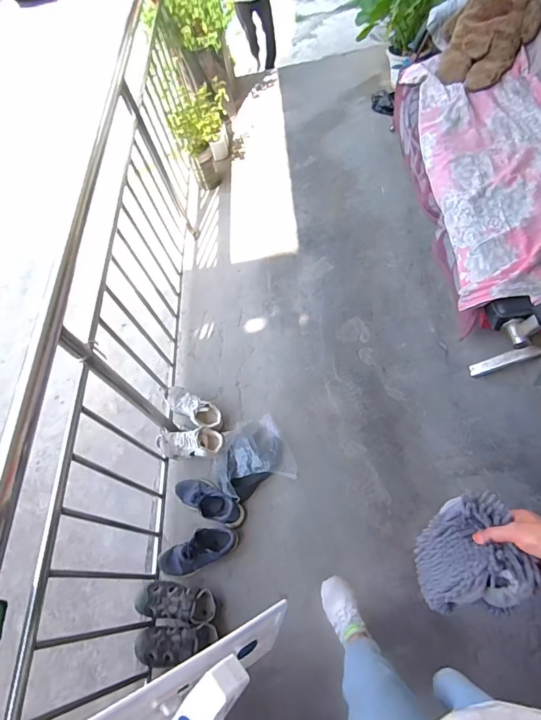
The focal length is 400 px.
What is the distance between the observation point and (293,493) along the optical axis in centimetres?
148.8

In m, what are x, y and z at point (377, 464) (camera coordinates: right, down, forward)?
(0.386, 0.379, 1.465)

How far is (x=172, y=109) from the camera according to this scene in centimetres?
207.5

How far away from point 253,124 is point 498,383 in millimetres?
2070

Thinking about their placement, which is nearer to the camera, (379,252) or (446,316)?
(446,316)

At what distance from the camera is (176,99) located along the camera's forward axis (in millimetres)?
2156

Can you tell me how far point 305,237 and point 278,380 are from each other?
0.800m

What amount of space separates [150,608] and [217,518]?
328 mm

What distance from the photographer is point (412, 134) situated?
1869 mm

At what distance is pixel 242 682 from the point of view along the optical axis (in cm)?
57.6

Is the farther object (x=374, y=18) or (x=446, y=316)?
(x=374, y=18)

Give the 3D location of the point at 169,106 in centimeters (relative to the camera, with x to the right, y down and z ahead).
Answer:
(-51.1, -128.3, 204.5)

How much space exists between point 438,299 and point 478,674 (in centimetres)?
129.9

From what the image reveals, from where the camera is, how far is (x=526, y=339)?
126.6 cm

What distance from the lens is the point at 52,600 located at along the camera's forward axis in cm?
214.1

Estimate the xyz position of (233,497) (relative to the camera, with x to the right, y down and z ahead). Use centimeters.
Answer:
(-13.3, 49.0, 144.4)

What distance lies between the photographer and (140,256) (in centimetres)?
155.7

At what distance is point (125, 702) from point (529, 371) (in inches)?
60.50

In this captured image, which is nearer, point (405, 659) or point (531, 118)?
point (405, 659)

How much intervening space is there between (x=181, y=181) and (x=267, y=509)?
1.672m

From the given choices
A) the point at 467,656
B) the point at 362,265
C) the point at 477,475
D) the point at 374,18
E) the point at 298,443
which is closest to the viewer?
the point at 467,656

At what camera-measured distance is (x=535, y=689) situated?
3.820 ft

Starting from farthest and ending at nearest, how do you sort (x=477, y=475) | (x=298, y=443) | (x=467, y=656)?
(x=298, y=443) > (x=477, y=475) > (x=467, y=656)
